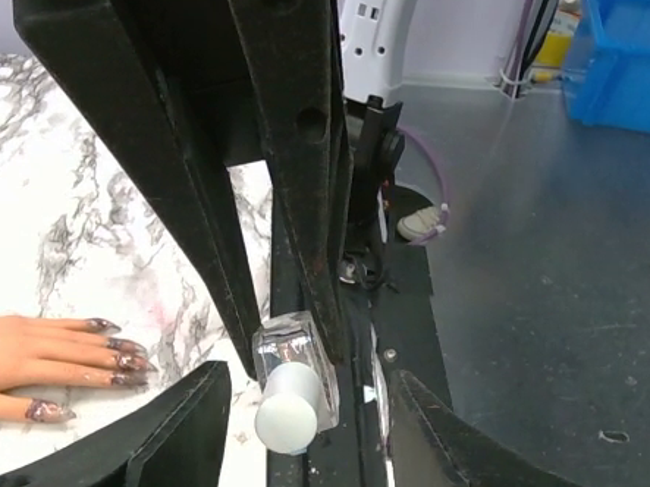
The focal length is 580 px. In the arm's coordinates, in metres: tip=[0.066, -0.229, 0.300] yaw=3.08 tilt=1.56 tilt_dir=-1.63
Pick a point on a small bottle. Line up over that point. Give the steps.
Small bottle: pixel (297, 376)
Where the gripper would land: (303, 386)
Offset right in the picture ≈ -0.001 m
Offset up in the picture ≈ 0.004 m
Picture right, in the arm's axes = (cos(yaw), sin(yaw)) = (cos(3.08), sin(3.08)) = (-0.998, 0.062)
Picture up, in the arm's axes = (-sin(yaw), cos(yaw)) = (-0.062, -0.998)
Move = offset right * picture right + offset up * picture up = -0.001 * (-0.998, 0.062) + 0.004 * (-0.062, -0.998) = (0.001, -0.004) m
Goal = tip + move = (0.066, -0.229) + (0.001, -0.004) = (0.067, -0.233) m
Distance to move = sqrt(0.001^2 + (-0.004)^2) = 0.004 m
Lined up to begin with (within 0.02 m)? 0.004 < 0.02, so yes
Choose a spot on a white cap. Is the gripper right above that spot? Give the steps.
White cap: pixel (286, 417)
Where the gripper would land: (303, 386)
Offset right in the picture ≈ -0.003 m
Offset up in the picture ≈ -0.011 m
Picture right, in the arm's axes = (cos(yaw), sin(yaw)) = (cos(3.08), sin(3.08)) = (-0.998, 0.062)
Picture up, in the arm's axes = (-sin(yaw), cos(yaw)) = (-0.062, -0.998)
Move = offset right * picture right + offset up * picture up = -0.003 * (-0.998, 0.062) + (-0.011) * (-0.062, -0.998) = (0.004, 0.011) m
Goal = tip + move = (0.066, -0.229) + (0.004, 0.011) = (0.070, -0.218) m
Distance to move = sqrt(0.004^2 + 0.011^2) = 0.012 m
Lined up (within 0.02 m)? 0.012 < 0.02, so yes
